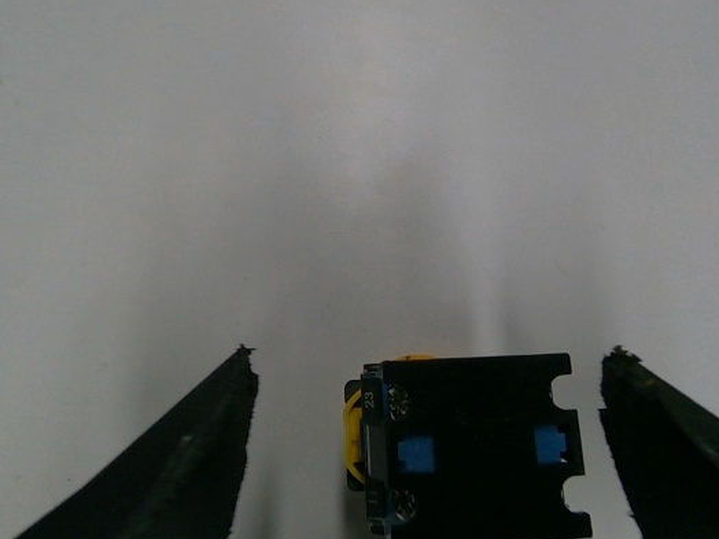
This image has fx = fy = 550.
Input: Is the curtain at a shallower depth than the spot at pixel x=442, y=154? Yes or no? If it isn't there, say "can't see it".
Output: can't see it
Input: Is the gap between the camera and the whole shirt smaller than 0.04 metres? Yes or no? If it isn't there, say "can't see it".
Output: can't see it
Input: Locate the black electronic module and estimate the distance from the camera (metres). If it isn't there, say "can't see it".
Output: x=472, y=449, 0.087 metres
